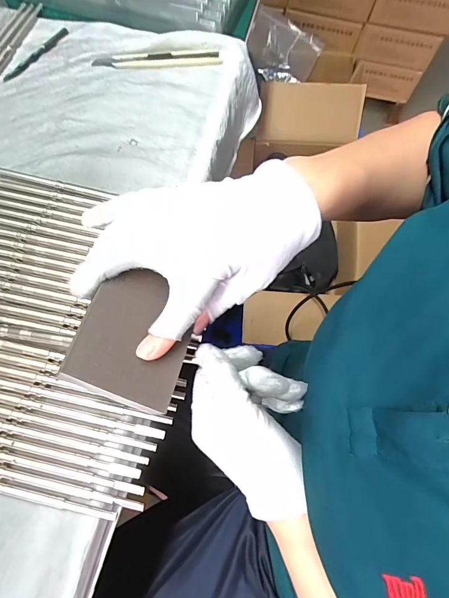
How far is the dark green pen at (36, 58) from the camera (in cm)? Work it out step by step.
Edge pixels: (3, 82), (67, 29)
Physical size across the view ≈ 9.8 cm
Apparent size = √((67 − 3)² + (82 − 29)²) = 83 px
Focal length ≈ 350 px
Depth = focal length × physical size ÷ apparent size = 350 × 9.8 ÷ 83 = 41.3 cm
